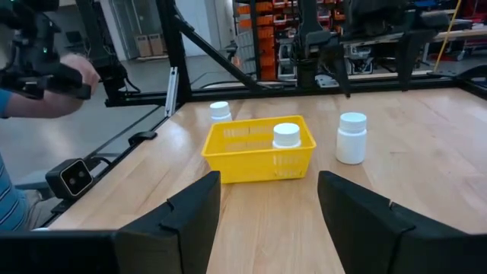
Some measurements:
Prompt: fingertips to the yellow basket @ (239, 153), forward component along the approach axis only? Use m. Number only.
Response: 0.201

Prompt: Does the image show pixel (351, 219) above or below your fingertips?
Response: below

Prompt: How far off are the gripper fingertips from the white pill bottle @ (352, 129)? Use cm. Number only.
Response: 28.0

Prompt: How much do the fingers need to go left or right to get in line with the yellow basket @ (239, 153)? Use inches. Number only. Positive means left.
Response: 0.7

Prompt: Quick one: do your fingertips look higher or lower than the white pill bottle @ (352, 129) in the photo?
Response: lower

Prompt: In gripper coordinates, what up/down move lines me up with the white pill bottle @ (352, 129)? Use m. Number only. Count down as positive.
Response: 0.055

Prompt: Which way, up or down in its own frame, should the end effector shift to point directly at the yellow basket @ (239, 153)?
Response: down

